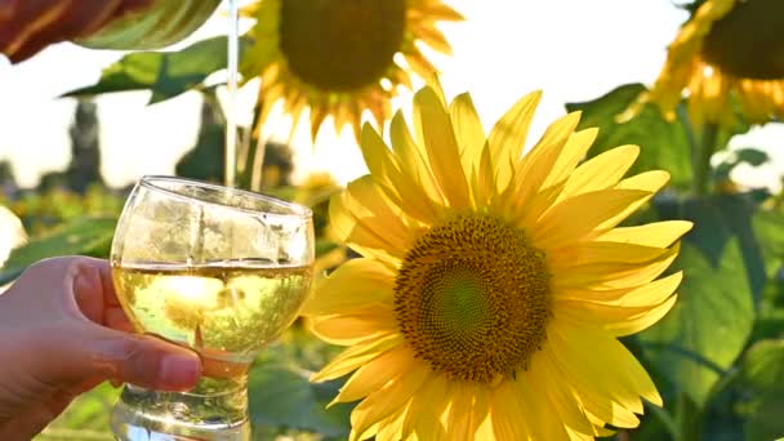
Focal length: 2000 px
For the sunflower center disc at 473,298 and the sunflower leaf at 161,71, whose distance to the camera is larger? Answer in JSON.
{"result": "sunflower leaf"}
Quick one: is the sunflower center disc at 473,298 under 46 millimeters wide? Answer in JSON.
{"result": false}
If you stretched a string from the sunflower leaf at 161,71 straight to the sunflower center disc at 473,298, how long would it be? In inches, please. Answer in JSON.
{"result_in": 12.8}
